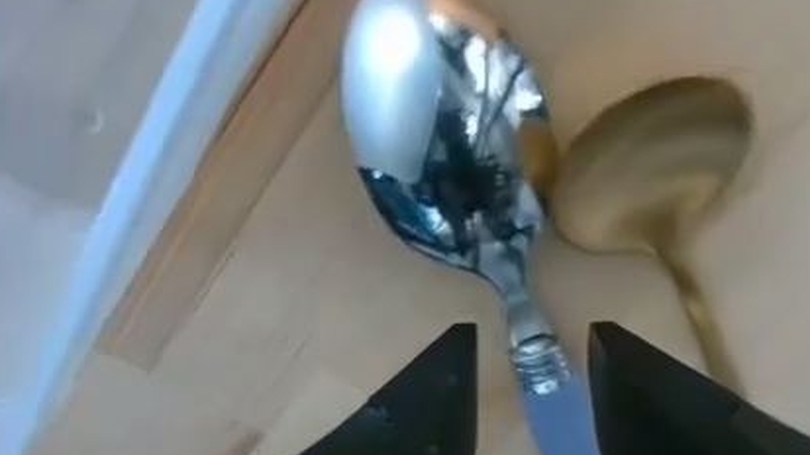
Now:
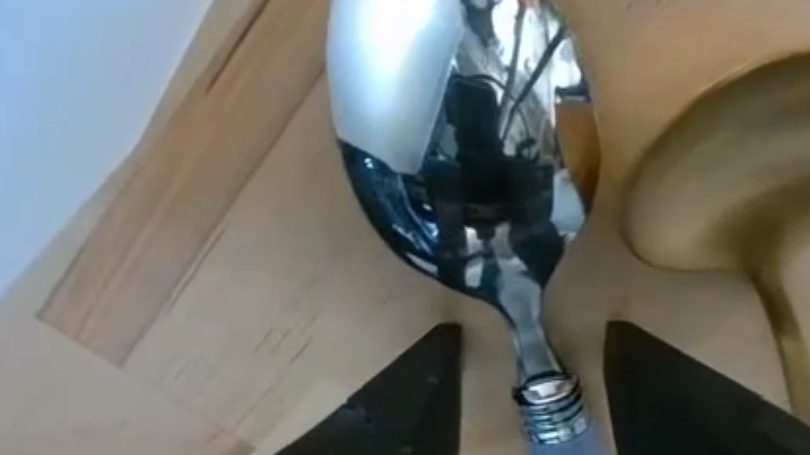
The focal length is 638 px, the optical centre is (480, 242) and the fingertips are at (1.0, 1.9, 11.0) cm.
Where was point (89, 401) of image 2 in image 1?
[122, 406]
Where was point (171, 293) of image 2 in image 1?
[193, 304]
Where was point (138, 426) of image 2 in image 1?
[163, 425]
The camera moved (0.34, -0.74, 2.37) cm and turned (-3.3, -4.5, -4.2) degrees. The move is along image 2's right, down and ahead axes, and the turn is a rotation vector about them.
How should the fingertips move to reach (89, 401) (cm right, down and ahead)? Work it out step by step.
In image 1: (122, 406)
Lens distortion: small
Without the rotation = (122, 406) rotated by (3.3, 4.5, 4.2) degrees = (180, 338)
Parallax in x = 180 - 89 = 91 px
Pixels from centre = 180 - 480 = -300 px
Depth = (focal length * move right - pixels from centre * move ahead) / parallax = (638 * 0.34 - (-300) * 2.37) / 91 = (216.92 - (-711)) / 91 = 927.92 / 91 = 10.2 cm
Right of the camera = (x - centre x) * depth / focal length = (89 - 480) * 10.2 / 638 = -6.3 cm
Down from the camera = (y - centre y) * depth / focal length = (401 - 242) * 10.2 / 638 = 2.5 cm
Offset = (right, down, depth) - fingertips = (-6.3, 2.5, 10.2) - (1.0, 1.9, 11.0) = (-7.3, 0.6, -0.8) cm
Between the fingers? no
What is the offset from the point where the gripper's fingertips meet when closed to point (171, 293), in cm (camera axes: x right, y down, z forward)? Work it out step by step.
In image 1: (193, 304)
Lens distortion: small
Without the rotation = (193, 304) rotated by (3.3, 4.5, 4.2) degrees = (250, 247)
Parallax in x = 250 - 171 = 79 px
Pixels from centre = 250 - 480 = -230 px
Depth = (focal length * move right - pixels from centre * move ahead) / parallax = (638 * 0.34 - (-230) * 2.37) / 79 = (216.92 - (-545.1)) / 79 = 762.02 / 79 = 9.6 cm
Right of the camera = (x - centre x) * depth / focal length = (171 - 480) * 9.6 / 638 = -4.6 cm
Down from the camera = (y - centre y) * depth / focal length = (293 - 242) * 9.6 / 638 = 0.8 cm
Offset = (right, down, depth) - fingertips = (-4.6, 0.8, 9.6) - (1.0, 1.9, 11.0) = (-5.6, -1.1, -1.4) cm
Between the fingers? no
